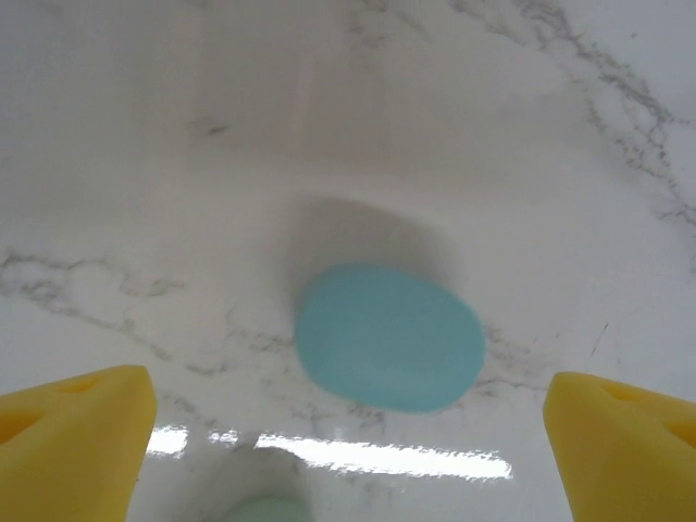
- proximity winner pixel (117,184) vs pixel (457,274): pixel (117,184)
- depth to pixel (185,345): 14.0 cm
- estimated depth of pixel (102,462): 7.4 cm
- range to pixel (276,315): 14.3 cm
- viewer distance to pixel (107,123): 12.4 cm
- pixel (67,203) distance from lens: 12.6 cm
